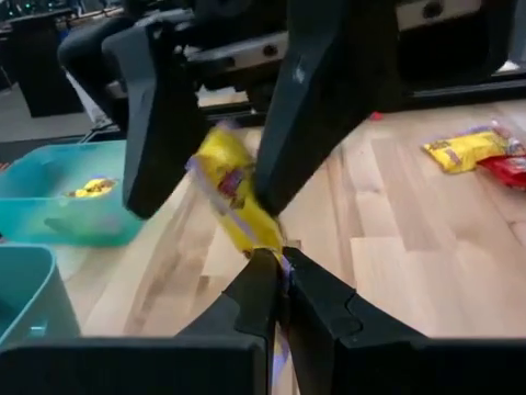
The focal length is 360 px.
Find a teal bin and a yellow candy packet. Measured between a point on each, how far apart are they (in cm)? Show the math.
Teal bin: pixel (22, 202), depth ≈ 35.7 cm
Yellow candy packet: pixel (458, 151), depth ≈ 38.8 cm
Offset in the image plane ≈ 46.4 cm
Depth offset = 38.8 - 35.7 = 3.1 cm
Distance = √(offset in the image plane² + depth offset²) = √(46.4² + 3.1²) = 46.5 cm
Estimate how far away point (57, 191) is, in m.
0.482
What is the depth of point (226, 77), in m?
0.166
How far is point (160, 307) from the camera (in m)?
0.291
